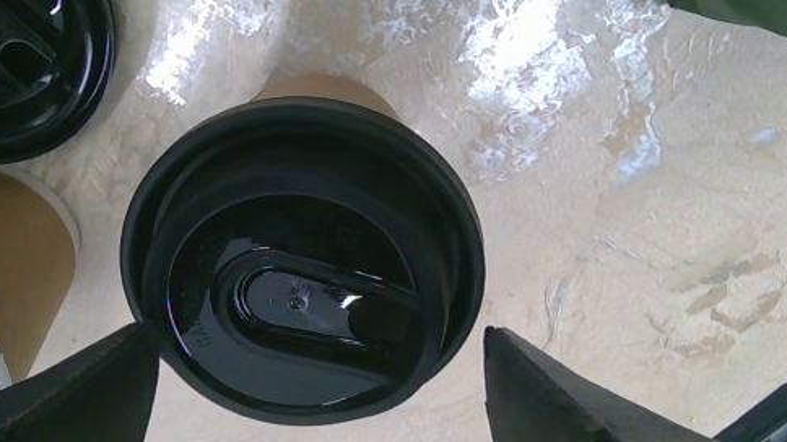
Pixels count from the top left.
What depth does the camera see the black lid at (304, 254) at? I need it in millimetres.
roughly 131 mm
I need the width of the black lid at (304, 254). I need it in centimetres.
roughly 7.4 cm
